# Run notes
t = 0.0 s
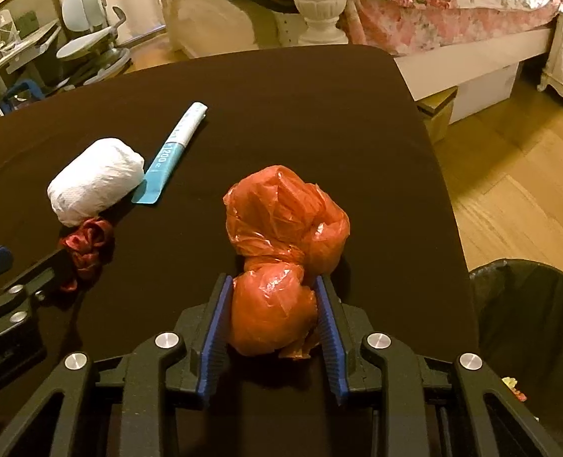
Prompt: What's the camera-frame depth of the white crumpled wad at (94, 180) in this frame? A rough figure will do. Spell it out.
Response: one hundred fifty-nine millimetres

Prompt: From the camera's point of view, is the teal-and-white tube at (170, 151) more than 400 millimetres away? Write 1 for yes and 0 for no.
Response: 0

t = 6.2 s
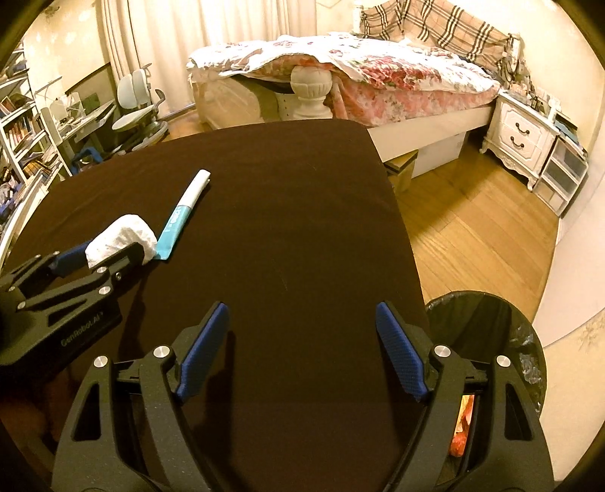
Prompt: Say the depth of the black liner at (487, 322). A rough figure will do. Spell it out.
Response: two hundred thirty-seven millimetres

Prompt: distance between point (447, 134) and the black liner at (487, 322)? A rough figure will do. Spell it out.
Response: one thousand eighty-one millimetres

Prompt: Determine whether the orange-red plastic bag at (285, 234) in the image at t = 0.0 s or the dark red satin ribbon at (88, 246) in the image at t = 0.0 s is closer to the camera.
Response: the orange-red plastic bag

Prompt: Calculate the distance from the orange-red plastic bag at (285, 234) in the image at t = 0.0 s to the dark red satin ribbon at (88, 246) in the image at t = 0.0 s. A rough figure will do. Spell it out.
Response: one hundred sixteen millimetres

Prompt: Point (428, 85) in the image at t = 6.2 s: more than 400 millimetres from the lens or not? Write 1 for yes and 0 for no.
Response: 1

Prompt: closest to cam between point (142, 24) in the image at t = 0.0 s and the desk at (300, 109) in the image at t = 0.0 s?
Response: the desk at (300, 109) in the image at t = 0.0 s

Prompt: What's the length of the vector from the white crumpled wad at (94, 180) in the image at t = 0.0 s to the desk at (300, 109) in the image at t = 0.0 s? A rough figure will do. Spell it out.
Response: one hundred fifty-one millimetres

